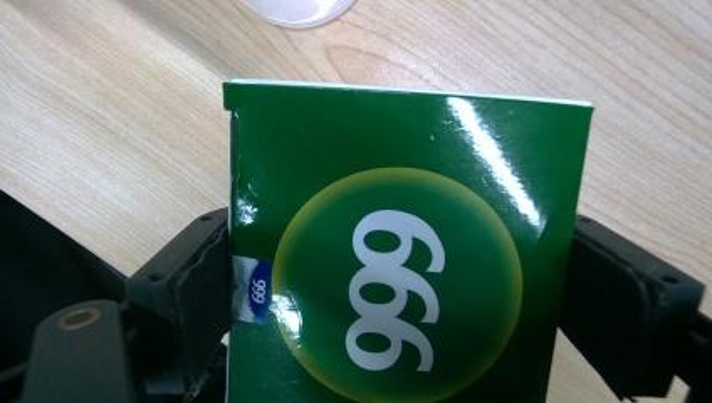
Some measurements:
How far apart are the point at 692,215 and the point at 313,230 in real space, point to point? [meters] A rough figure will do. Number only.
0.16
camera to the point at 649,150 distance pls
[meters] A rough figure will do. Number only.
0.14
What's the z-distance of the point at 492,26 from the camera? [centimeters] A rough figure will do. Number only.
14
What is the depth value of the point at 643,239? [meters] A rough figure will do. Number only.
0.15
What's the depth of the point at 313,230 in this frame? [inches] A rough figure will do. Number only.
3
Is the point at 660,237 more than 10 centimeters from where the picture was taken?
Yes.
